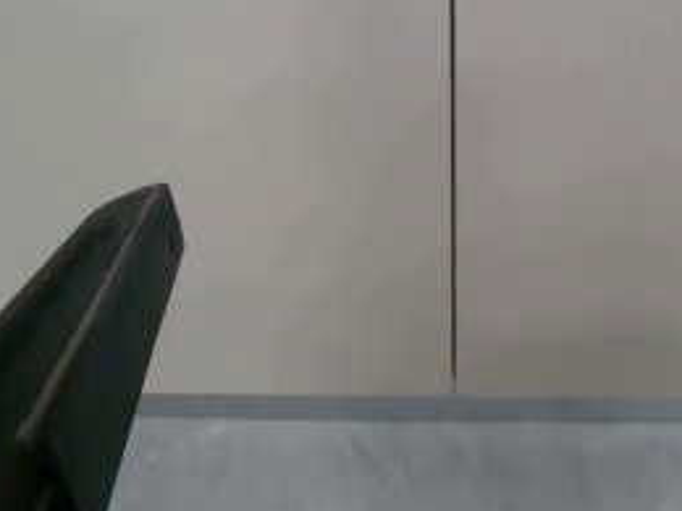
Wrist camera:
How far into the scene is point (444,473), counting from the camera?
(1) 742 mm
(2) 1372 mm
(3) 401 mm
(4) 217 mm
Answer: (1) 742 mm
Is point (11,145) at less than 400 mm from the camera?
(1) No
(2) Yes
Answer: (1) No
Could you estimate how far point (591,383) is from the camera?
(1) 656 mm
(2) 315 mm
Answer: (1) 656 mm
How far does the camera sit from point (216,488)?
(1) 349 mm
(2) 756 mm
Answer: (2) 756 mm
Estimate the distance that separates point (609,153) and point (525,237).
(1) 176 mm
(2) 83 mm
Answer: (2) 83 mm
What distance is point (531,56) from the camera at?
(1) 456 mm
(2) 662 mm
(3) 960 mm
(4) 1394 mm
Answer: (1) 456 mm
